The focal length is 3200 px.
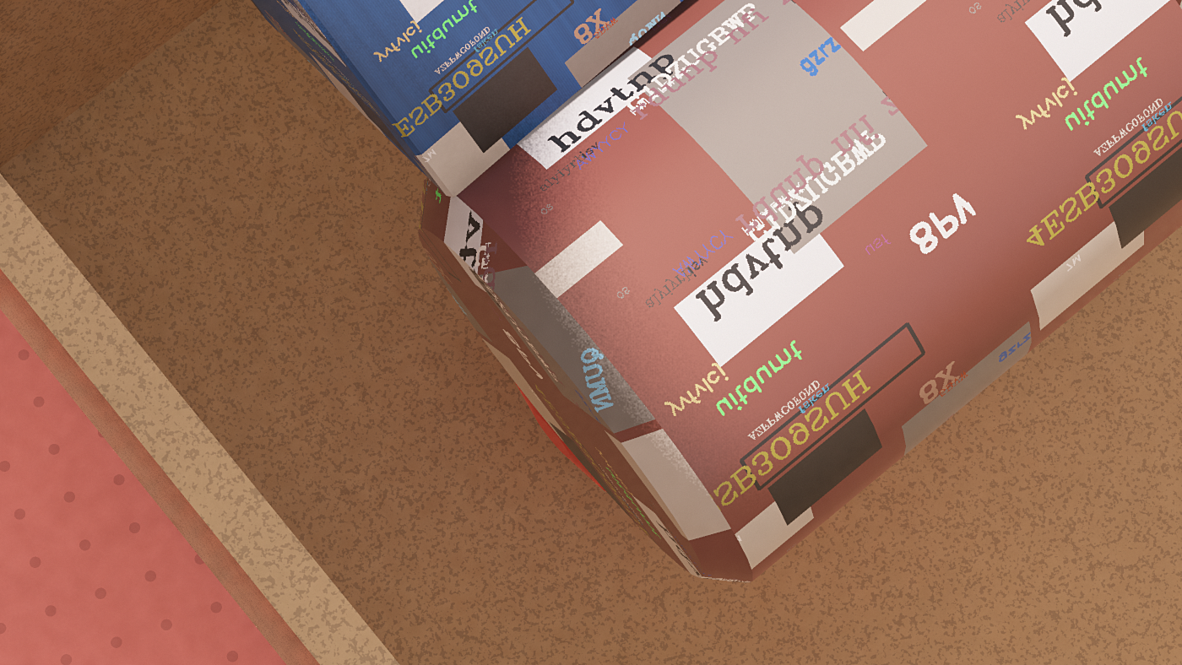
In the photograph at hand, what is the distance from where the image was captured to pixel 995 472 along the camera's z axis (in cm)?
67.3

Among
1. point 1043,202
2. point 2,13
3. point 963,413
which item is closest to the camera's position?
point 1043,202

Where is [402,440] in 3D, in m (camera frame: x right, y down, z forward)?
(-0.040, 0.023, 0.675)

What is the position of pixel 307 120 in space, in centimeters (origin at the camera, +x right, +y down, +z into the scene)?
(-6.1, -4.6, 69.2)

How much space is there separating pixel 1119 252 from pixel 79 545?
243 millimetres

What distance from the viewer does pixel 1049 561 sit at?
0.668 meters

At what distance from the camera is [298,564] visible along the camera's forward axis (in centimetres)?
49.9

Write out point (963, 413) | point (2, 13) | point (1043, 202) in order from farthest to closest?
point (963, 413) > point (2, 13) > point (1043, 202)

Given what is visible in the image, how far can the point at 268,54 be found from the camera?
0.696m

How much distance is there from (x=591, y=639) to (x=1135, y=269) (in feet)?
0.464

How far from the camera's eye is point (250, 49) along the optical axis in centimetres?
69.7

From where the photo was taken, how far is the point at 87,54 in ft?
2.205

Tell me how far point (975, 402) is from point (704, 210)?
180 millimetres

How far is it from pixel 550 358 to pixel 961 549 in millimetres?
179

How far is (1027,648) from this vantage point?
664 mm

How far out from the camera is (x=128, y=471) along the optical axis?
0.676 meters

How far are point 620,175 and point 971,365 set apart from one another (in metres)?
0.069

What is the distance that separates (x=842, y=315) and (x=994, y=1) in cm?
5.7

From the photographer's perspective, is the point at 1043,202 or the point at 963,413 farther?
the point at 963,413

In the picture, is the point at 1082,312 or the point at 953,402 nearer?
the point at 953,402

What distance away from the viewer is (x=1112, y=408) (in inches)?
26.63

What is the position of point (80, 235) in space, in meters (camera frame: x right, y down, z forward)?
(-0.110, -0.021, 0.686)

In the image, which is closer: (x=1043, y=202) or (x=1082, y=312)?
(x=1043, y=202)
